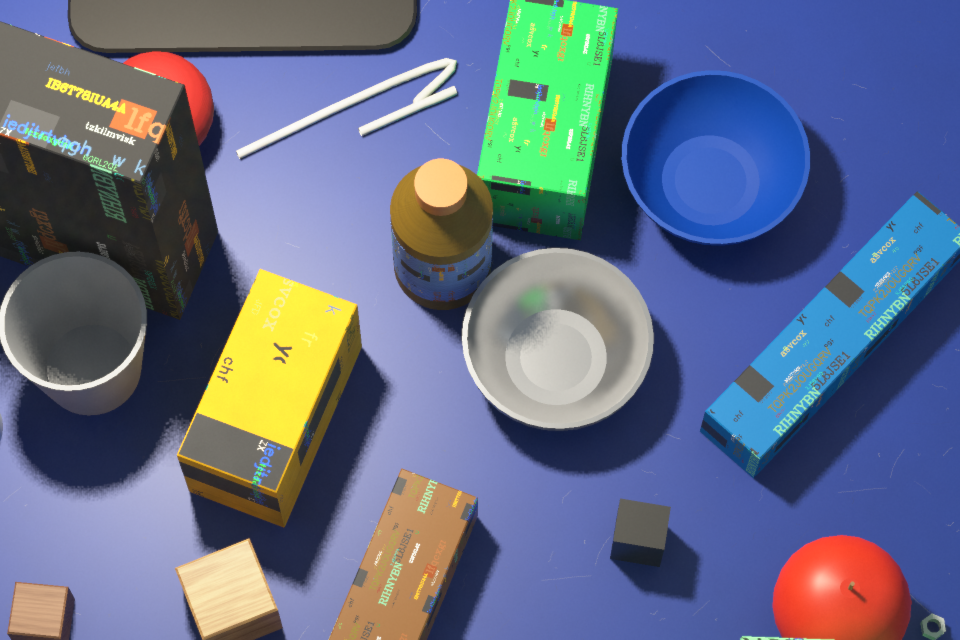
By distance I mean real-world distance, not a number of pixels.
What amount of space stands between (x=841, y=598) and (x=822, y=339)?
0.168 meters

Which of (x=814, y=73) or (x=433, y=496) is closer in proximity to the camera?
(x=433, y=496)

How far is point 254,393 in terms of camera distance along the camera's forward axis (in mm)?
1563

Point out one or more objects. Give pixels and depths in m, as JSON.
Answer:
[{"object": "bottle", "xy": [441, 234], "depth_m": 1.567}]

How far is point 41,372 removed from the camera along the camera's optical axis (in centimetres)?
162.7

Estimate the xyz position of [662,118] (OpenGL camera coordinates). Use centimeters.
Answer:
(11.3, 12.4, -168.2)

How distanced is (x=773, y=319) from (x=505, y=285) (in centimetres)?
16.6

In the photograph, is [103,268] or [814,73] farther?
[814,73]

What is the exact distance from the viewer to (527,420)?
1595mm

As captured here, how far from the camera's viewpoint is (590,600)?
5.246ft

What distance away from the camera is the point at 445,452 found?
1.629 m

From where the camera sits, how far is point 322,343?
1.573m

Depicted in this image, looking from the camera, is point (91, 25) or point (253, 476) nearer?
point (253, 476)

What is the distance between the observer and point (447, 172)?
155.2 centimetres

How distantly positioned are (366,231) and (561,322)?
13.4 cm

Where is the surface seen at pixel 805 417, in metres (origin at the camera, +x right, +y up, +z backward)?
(0.193, -0.058, -1.616)

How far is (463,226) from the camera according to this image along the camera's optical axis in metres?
1.568

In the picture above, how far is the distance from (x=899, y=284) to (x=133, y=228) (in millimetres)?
455
